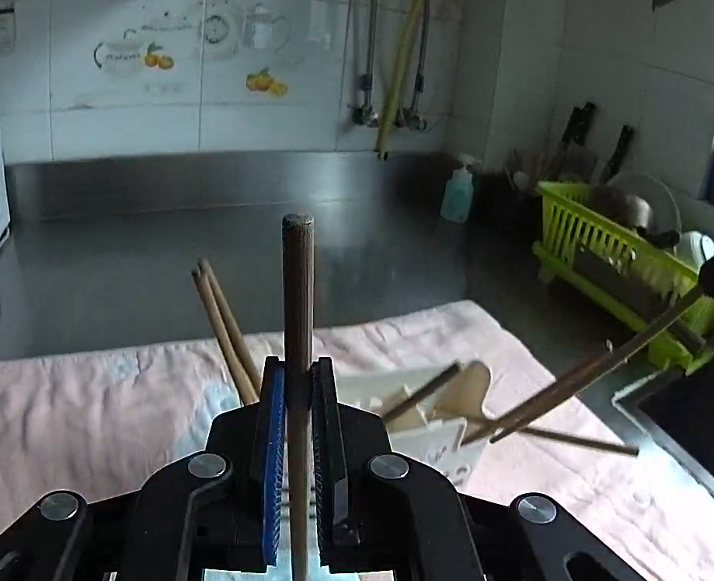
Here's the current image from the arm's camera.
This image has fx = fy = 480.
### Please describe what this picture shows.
A black gripper holds a wooden stick upright above a towel on a kitchen counter, with a white container of utensils and a green dish rack nearby.

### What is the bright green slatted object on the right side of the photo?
It is a dish rack.

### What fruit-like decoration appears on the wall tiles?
The tiles are decorated with pictures of orange fruit with green leaves.

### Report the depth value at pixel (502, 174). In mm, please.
~1136 millimetres

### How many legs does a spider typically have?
A spider typically has eight legs.

